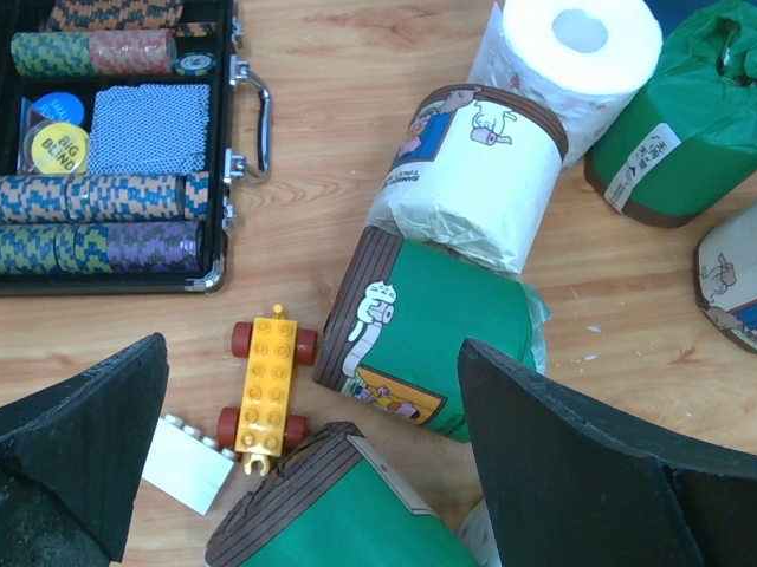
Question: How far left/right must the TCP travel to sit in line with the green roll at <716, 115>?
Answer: Right by 25.4 cm.

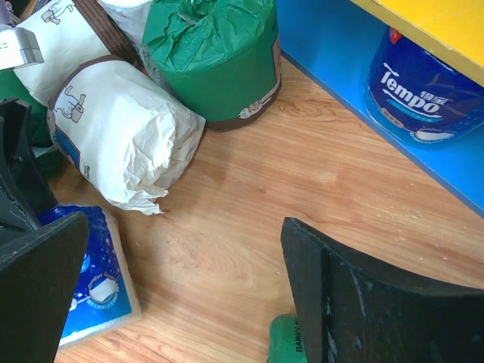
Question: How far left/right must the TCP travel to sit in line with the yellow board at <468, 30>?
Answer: Right by 17.1 cm.

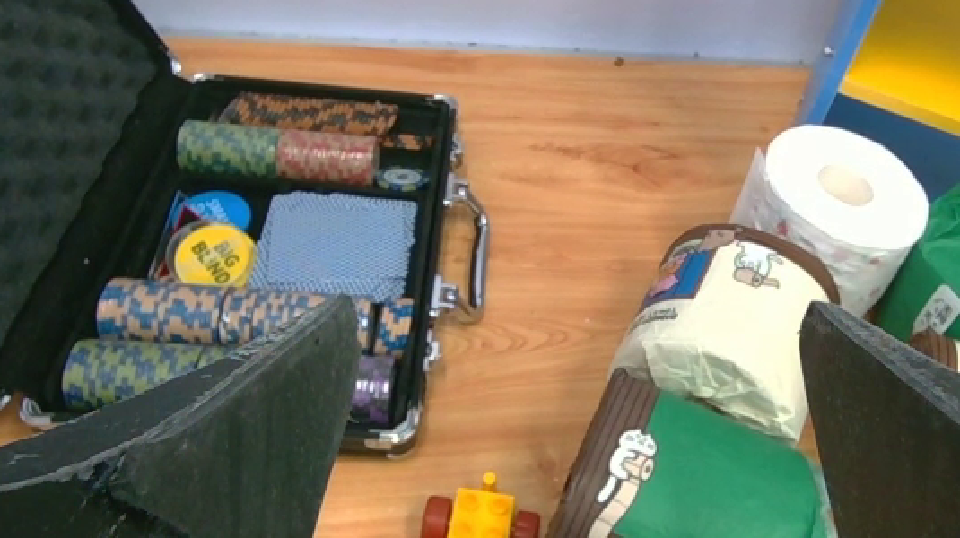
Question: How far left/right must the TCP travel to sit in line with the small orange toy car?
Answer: Left by 5.1 cm.

